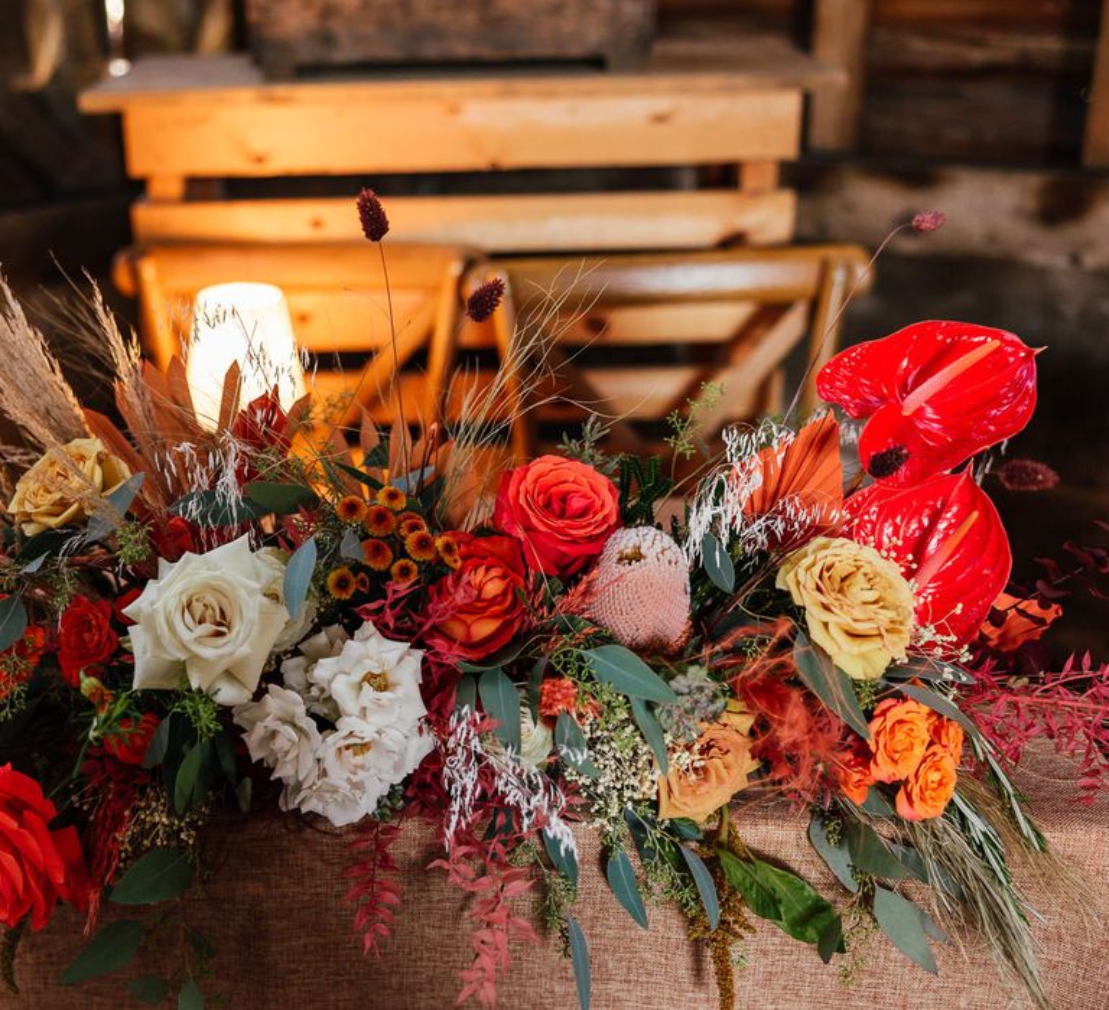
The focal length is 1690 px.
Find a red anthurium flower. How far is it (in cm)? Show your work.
Location: (932, 397)
Opposite edges: (828, 400), (1033, 377)
Apparent span = sqrt((1033 - 828)^2 + (400 - 377)^2) = 206 px
Real span ≈ 14.2 cm
Distance from the camera = focal length * real span / apparent span = 1690 * 14.2 / 206 = 116.5 cm
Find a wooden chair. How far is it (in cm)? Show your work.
Location: (672, 332)
Opposite edges: (498, 349), (868, 283)
Apparent span = sqrt((868 - 498)^2 + (349 - 283)^2) = 376 px
Real span ≈ 46.4 cm
Distance from the camera = focal length * real span / apparent span = 1690 * 46.4 / 376 = 208.6 cm
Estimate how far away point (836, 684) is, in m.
1.127
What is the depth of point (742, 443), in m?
1.176
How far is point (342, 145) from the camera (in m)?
2.212
